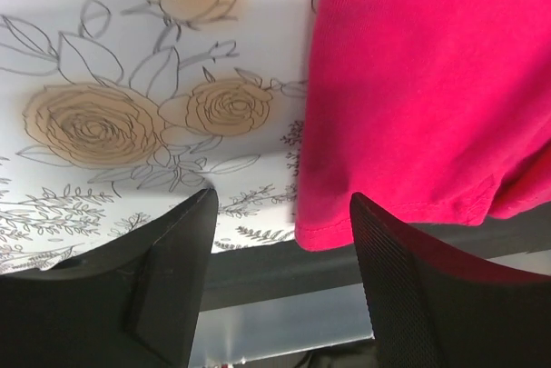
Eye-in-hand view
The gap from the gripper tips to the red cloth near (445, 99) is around 73 mm.
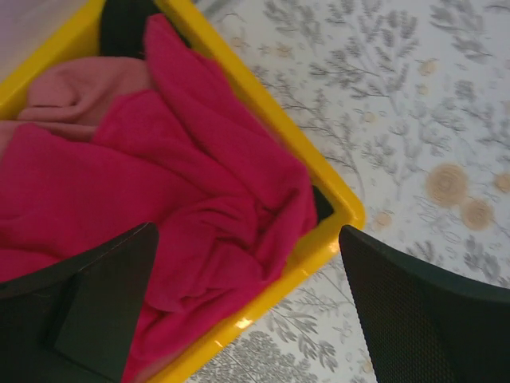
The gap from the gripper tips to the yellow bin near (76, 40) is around 182 mm.
